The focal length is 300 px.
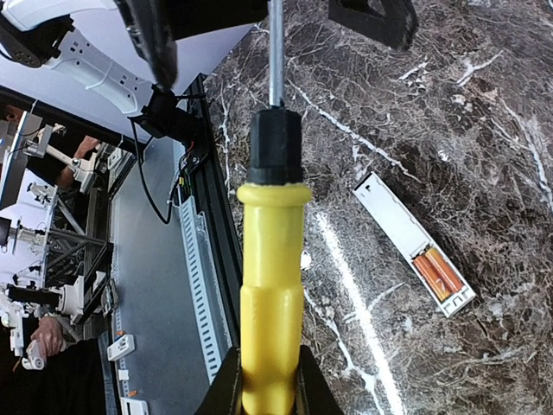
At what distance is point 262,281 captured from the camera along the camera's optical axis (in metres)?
0.070

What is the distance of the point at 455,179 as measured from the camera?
0.769 feet

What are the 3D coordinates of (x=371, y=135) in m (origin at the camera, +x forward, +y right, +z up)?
(0.312, 0.115, 0.081)

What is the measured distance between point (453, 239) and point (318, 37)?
369mm

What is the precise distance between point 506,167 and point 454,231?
0.253 ft

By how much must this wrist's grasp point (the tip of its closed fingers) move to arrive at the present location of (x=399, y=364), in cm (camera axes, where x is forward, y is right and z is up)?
(13.0, 11.8, -8.8)

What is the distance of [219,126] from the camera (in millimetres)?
547

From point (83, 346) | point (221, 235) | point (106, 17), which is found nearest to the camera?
point (221, 235)

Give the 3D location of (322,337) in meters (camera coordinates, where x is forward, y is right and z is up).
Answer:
(0.286, 0.057, -0.135)

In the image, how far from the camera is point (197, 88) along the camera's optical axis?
682 mm

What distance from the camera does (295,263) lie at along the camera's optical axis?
0.234 feet

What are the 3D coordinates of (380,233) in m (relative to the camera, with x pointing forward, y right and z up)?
(0.276, 0.110, -0.025)

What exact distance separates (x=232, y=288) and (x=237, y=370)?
335 mm

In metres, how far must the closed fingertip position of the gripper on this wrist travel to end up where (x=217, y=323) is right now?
0.332

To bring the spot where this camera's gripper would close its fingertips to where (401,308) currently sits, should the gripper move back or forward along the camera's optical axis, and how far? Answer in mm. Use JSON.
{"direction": "forward", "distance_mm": 146}

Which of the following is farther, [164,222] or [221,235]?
[164,222]

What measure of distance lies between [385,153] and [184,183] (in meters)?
0.402

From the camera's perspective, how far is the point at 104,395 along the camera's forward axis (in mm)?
698

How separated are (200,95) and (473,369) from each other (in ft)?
2.199

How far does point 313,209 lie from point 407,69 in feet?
0.667

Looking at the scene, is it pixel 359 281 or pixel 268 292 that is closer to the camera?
pixel 268 292

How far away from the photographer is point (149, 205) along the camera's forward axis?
67.4 cm

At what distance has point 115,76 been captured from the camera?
1.316 ft

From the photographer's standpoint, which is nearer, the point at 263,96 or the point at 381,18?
the point at 381,18

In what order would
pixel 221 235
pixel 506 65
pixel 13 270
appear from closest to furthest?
pixel 506 65 < pixel 221 235 < pixel 13 270

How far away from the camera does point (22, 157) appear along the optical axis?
73.7cm

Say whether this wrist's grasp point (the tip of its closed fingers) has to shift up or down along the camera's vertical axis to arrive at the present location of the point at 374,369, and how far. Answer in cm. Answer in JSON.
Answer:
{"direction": "down", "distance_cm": 9.9}
